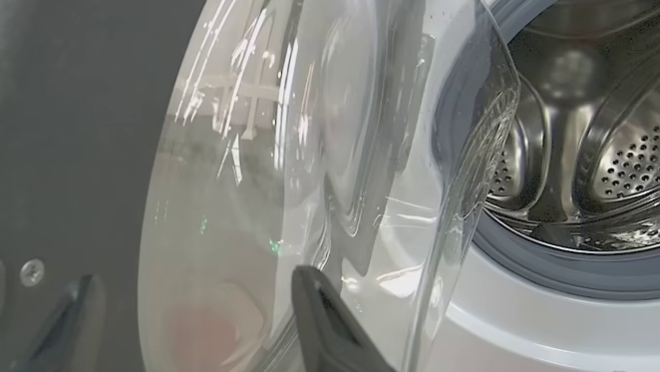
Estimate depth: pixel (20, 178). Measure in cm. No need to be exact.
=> about 9 centimeters
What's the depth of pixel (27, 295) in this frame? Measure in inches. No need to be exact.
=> about 4 inches
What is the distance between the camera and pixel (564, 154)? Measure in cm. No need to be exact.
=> about 80 centimeters
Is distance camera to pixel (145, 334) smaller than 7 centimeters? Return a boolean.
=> false
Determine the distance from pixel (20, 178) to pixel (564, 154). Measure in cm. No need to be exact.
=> about 82 centimeters
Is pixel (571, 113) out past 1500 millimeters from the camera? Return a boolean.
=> false
